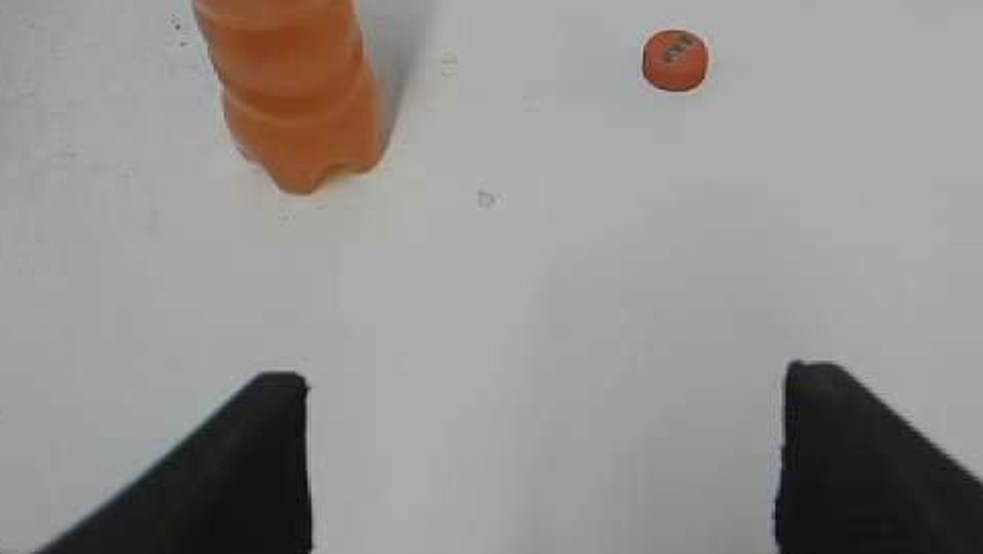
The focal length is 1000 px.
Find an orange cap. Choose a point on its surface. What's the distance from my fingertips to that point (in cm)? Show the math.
Where the fingertips would meet: pixel (550, 447), depth ≈ 12.1 cm
Orange cap: pixel (674, 62), depth ≈ 45.3 cm
Forward = object depth - fingertip depth = 45.3 - 12.1 = 33.2 cm
Right of the fingertips ≈ 5.3 cm
Down from the fingertips ≈ -10.5 cm
Straight-line distance = √(forward² + right² + down²) = √(33.2² + 5.3² + (-10.5)²) = 35.2 cm
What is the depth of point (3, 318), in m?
0.381
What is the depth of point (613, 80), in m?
0.465
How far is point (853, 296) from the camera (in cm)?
39.7
